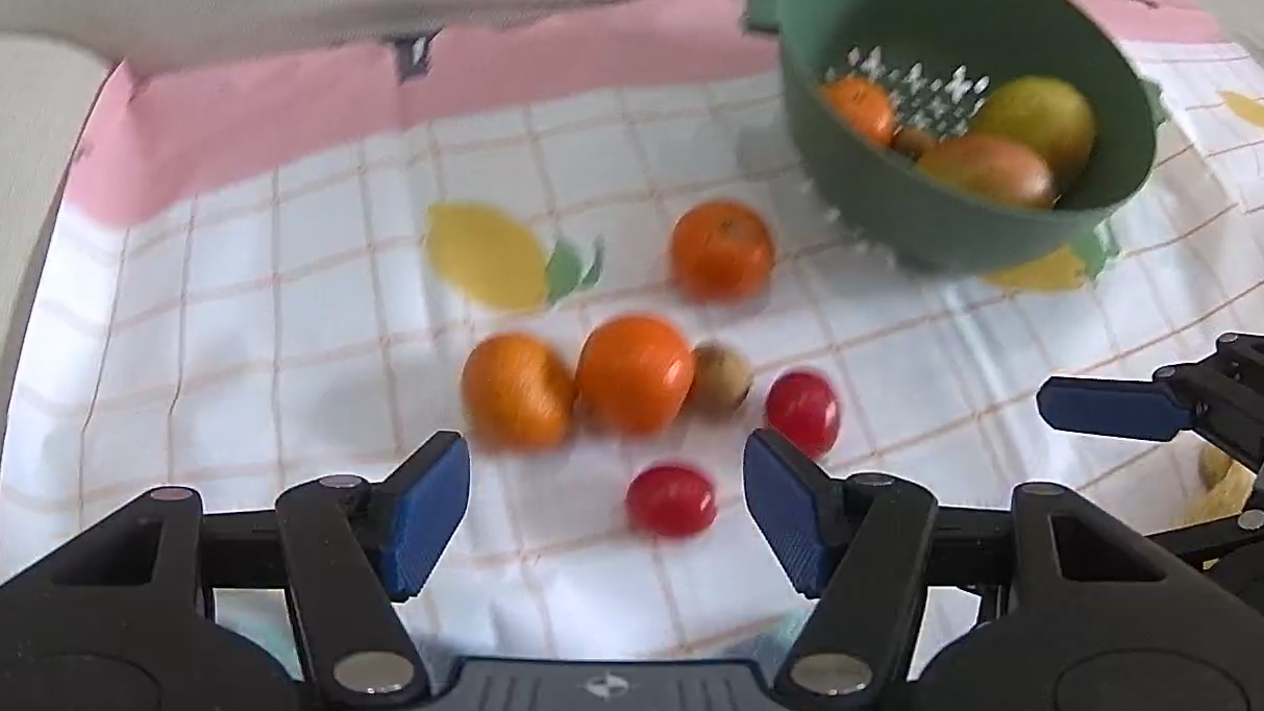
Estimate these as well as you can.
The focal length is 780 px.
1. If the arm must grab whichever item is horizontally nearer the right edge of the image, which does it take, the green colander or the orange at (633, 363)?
the green colander
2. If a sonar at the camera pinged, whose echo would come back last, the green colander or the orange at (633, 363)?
the green colander
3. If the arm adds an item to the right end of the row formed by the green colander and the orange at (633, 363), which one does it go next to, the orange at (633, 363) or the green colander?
the green colander
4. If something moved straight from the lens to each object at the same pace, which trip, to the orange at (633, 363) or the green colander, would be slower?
the green colander
